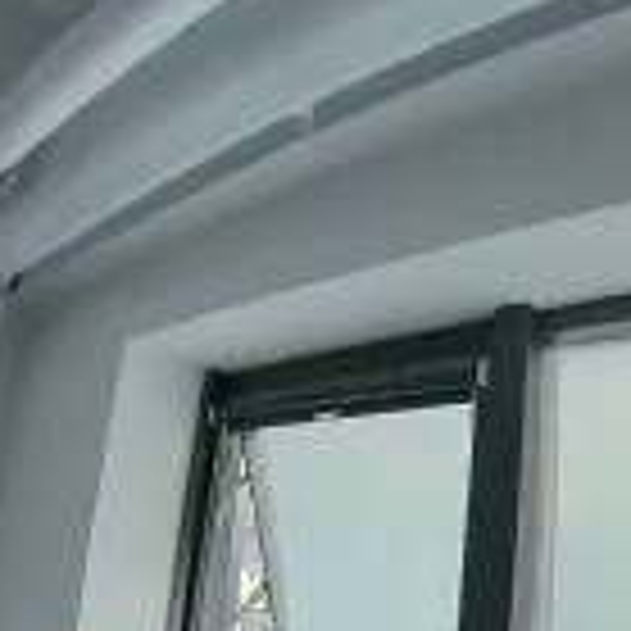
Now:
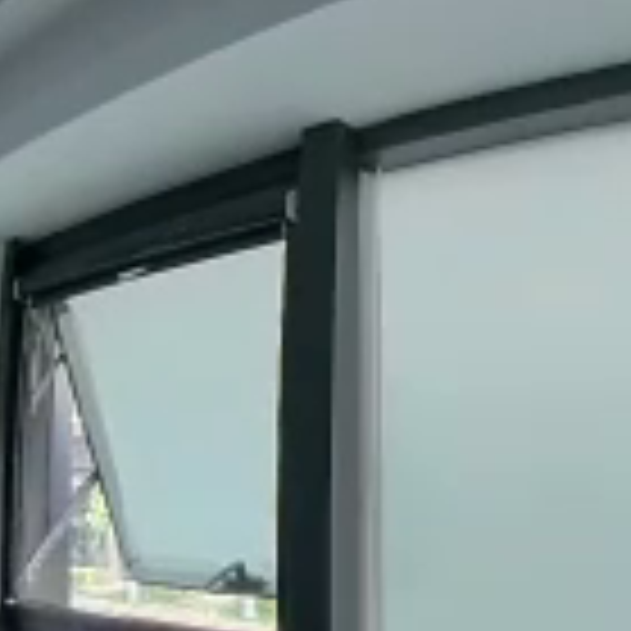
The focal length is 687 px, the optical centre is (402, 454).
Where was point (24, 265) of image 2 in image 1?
[221, 393]
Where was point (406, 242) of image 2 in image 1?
[582, 408]
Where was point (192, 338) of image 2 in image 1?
[385, 480]
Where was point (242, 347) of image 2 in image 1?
[432, 493]
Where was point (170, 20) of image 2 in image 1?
[389, 211]
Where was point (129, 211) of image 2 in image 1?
[326, 358]
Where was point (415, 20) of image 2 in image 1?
[607, 234]
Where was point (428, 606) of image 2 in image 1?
out of view
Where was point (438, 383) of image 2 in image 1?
[604, 536]
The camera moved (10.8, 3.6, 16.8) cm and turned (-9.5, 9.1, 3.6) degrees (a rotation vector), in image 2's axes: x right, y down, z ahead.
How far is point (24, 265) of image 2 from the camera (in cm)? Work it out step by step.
Same point in image 1: (221, 393)
Lens distortion: too large to triangulate
Depth by eye ≈ 140.1 cm
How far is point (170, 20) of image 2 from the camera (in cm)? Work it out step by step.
Same point in image 1: (389, 211)
Lens distortion: too large to triangulate
Depth by eye ≈ 87.0 cm
